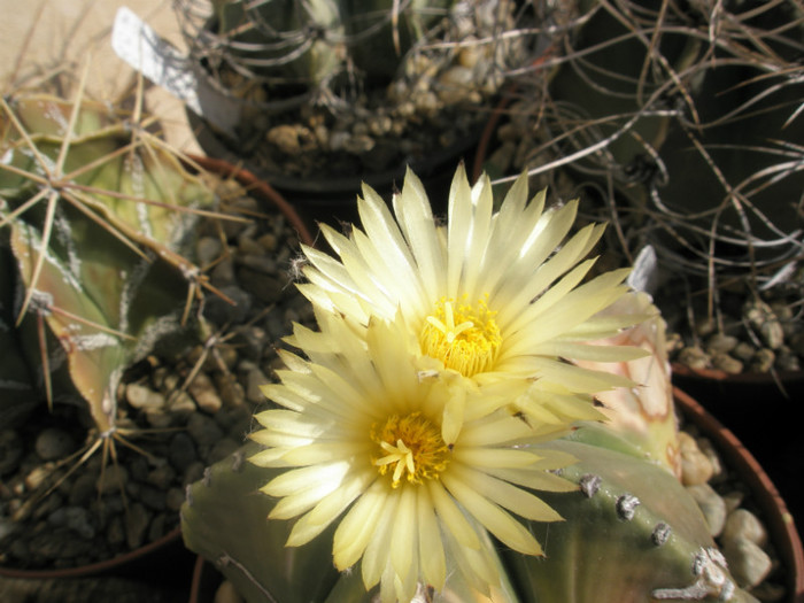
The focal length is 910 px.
Estimate the actual length of the cactus plant @ (581,549). I need it in centimeters. Write numbers in words.
Eleven centimetres.
Which of the pale yellow petal @ (505,495) and the flower center @ (462,335) is at the front, depth-wise?
The pale yellow petal.
Could you tell me the width of the yellow cactus flower @ (480,293) (centimeters)? Write numbers in words.
Seven centimetres.
What's the z-distance of the yellow cactus flower @ (480,293) from the camera (centimeters)? Write numbers in words.
Nineteen centimetres.
Does the flower center @ (462,335) measure wider than 2.6 centimetres across?
Nope.
